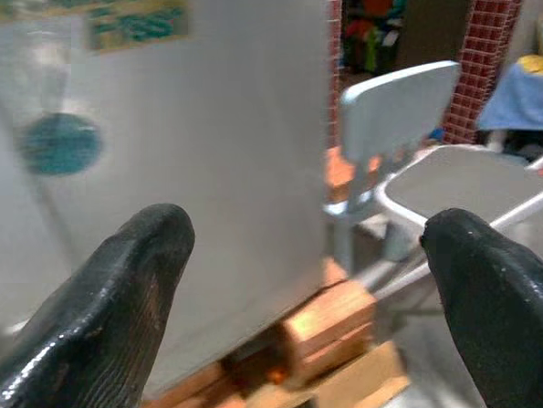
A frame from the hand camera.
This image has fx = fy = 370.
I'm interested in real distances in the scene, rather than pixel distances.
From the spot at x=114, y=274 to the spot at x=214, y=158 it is 441 millimetres.
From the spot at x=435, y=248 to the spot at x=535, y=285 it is 32 millimetres.
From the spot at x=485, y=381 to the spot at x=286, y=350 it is 812 millimetres.
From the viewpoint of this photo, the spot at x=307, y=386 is 820 millimetres away.
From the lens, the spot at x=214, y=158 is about 497 millimetres away.
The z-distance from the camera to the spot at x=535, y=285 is 64 millimetres.
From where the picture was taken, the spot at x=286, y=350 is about 831 millimetres away.
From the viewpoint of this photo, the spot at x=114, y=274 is 66 millimetres away.
